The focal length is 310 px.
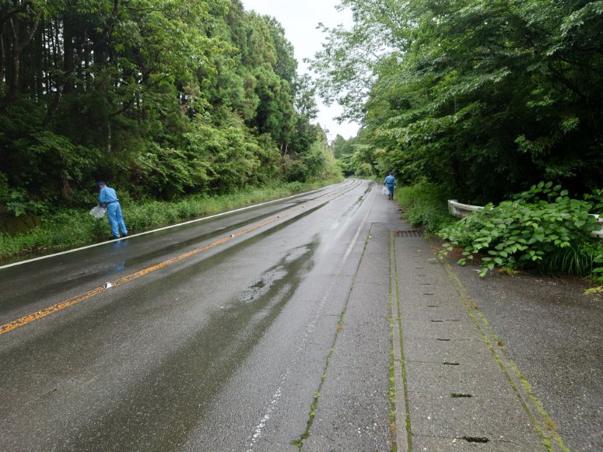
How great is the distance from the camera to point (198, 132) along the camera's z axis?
17234 millimetres

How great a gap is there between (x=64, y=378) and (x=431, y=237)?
7.53m

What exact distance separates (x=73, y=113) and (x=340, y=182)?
5146 cm

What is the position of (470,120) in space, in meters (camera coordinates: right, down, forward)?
(3.86, -2.42, 7.08)

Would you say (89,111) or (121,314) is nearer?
(121,314)

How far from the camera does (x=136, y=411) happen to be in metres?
2.27

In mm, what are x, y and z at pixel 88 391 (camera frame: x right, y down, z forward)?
(-1724, 1340, 2504)

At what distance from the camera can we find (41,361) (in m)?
2.93

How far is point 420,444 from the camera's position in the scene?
74.2 inches

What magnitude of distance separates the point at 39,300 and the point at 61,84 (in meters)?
8.67

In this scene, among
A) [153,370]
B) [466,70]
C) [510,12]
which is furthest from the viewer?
[466,70]

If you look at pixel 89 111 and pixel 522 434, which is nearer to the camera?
pixel 522 434

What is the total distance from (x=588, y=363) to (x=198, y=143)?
1749 centimetres

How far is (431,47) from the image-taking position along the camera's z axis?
762 centimetres

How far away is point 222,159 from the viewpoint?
19.6 metres

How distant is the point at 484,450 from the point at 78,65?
47.8 feet

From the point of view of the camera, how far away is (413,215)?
10430mm

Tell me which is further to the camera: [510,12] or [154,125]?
[154,125]

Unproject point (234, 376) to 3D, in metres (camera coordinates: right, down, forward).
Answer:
(-0.57, 1.27, 2.63)

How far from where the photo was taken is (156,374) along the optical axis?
270cm

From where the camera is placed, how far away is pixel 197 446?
6.38ft

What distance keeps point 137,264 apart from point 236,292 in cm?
289

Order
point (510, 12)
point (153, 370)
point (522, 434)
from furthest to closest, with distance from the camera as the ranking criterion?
point (510, 12) → point (153, 370) → point (522, 434)
